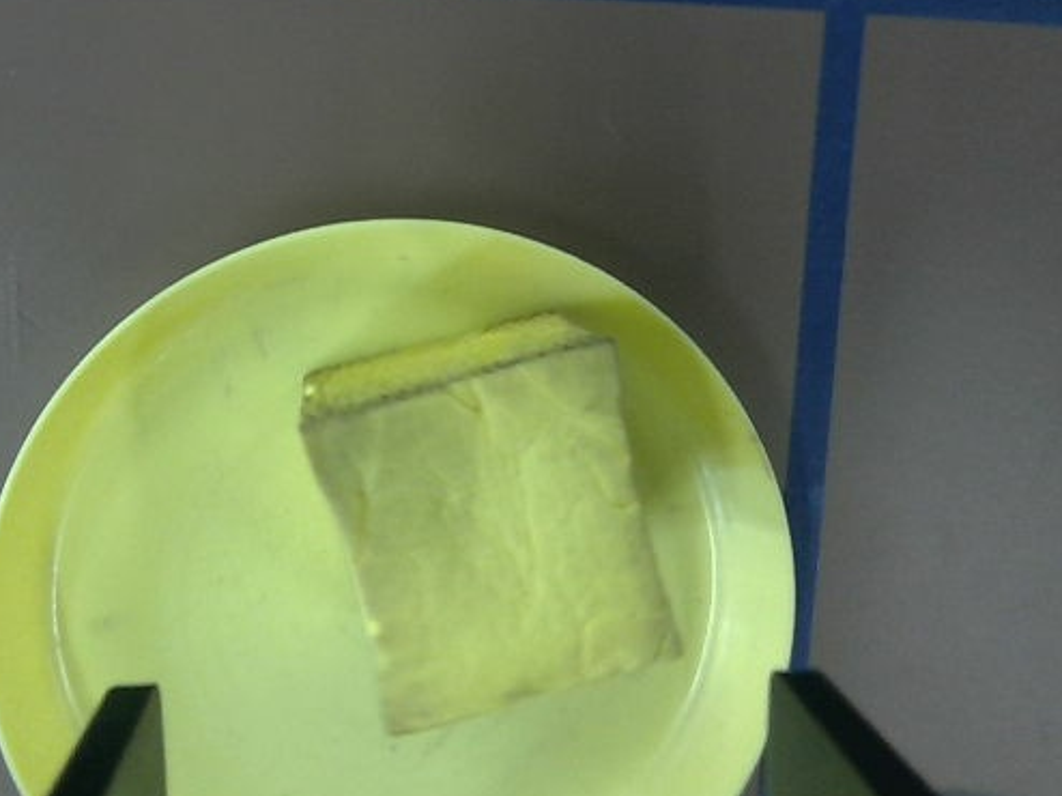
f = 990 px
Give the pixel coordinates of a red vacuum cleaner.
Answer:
Not in view
